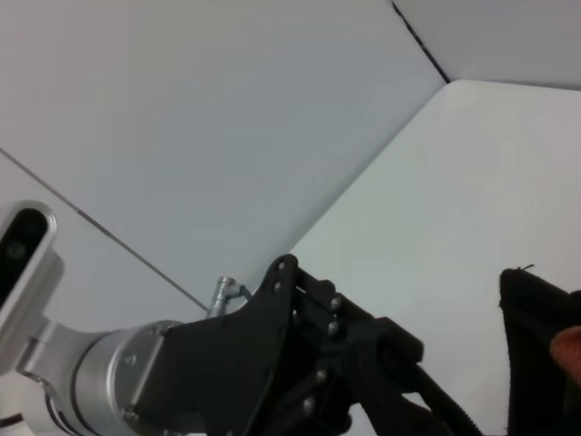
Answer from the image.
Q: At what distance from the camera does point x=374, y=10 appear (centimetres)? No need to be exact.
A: About 70 centimetres.
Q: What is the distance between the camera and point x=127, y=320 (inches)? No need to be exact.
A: It's about 27 inches away.
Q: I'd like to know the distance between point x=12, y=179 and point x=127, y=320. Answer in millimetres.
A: Close to 196 millimetres.
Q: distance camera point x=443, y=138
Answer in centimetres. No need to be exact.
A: That's 66 centimetres.
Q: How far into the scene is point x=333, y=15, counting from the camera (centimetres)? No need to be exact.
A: Approximately 68 centimetres.
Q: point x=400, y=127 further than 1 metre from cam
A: No.
